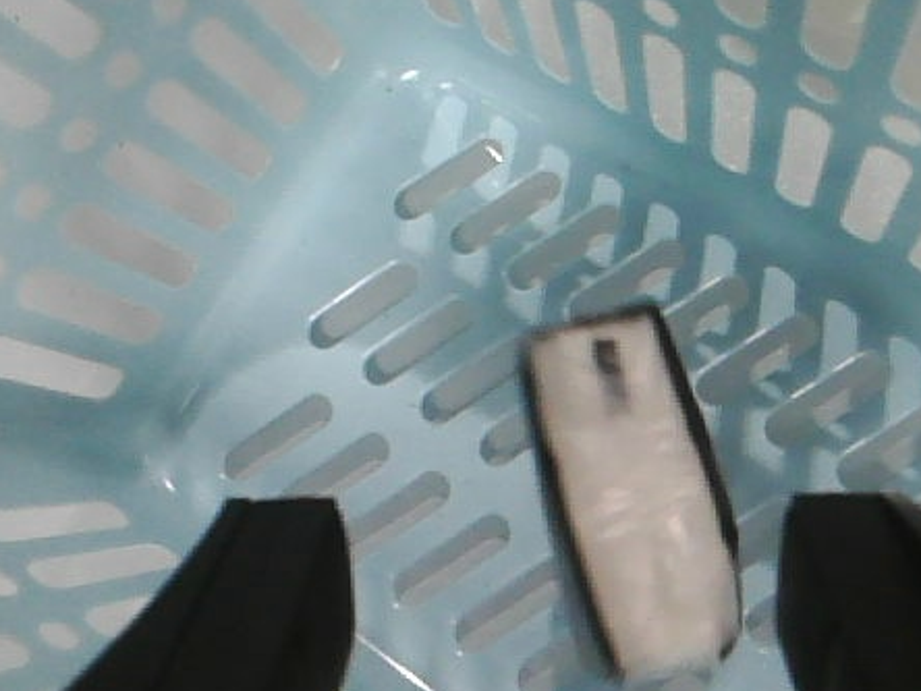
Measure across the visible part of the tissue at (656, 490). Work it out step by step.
Actual size ≈ 3.2 cm
Endpoints: (546, 517), (720, 476)
Size in pixels = √((720 - 546)² + (517 - 476)²) = 179 px
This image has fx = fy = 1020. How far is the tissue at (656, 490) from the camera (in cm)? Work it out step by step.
Depth = focal length × actual size / size in pixels = 1020 × 3.2 / 179 = 18.2 cm
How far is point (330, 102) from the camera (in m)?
0.315
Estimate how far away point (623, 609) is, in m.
0.173
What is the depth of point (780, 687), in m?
0.269
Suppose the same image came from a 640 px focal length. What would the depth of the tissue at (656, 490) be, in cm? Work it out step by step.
Depth = focal length × actual size / size in pixels = 640 × 3.2 / 179 = 11.4 cm
